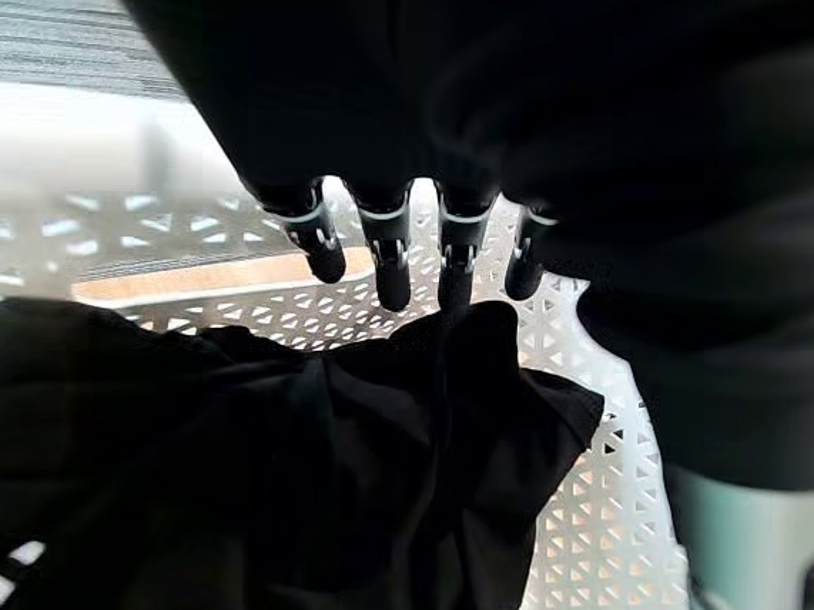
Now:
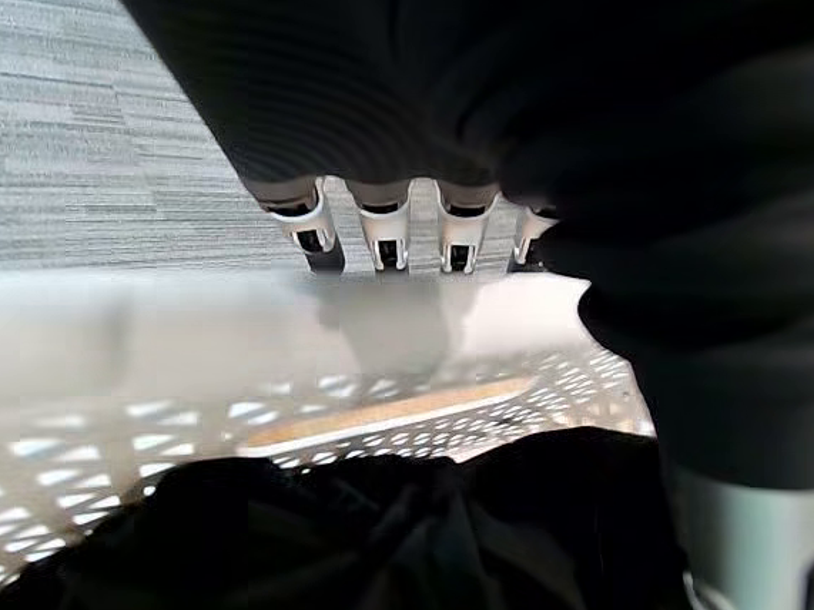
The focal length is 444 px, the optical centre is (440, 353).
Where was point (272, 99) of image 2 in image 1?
on the gripper
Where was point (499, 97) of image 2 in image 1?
on the gripper
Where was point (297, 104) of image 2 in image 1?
on the gripper
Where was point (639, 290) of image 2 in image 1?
on the gripper
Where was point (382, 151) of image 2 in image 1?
on the gripper
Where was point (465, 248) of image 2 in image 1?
on the gripper
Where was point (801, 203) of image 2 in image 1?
on the gripper
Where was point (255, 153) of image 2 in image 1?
on the gripper
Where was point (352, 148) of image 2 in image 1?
on the gripper
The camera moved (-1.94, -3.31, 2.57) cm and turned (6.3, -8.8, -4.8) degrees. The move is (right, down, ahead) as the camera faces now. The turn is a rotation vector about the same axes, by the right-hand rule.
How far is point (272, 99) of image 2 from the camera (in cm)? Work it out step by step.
Match in image 1: it moves with the camera, so can't triangulate
Depth ≈ 6.7 cm
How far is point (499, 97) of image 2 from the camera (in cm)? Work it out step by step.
Match in image 1: it moves with the camera, so can't triangulate
Depth ≈ 5.7 cm
